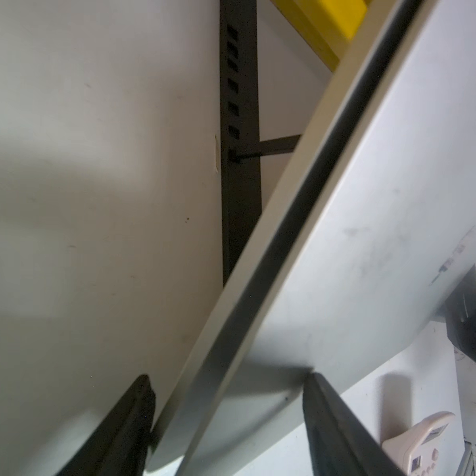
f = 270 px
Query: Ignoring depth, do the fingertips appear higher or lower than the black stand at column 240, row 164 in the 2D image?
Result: Lower.
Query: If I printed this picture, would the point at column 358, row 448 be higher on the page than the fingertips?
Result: No.
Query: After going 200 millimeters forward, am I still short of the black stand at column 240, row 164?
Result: No.
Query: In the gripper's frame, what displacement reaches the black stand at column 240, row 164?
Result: 5 millimeters right; 52 millimeters up; 95 millimeters forward.
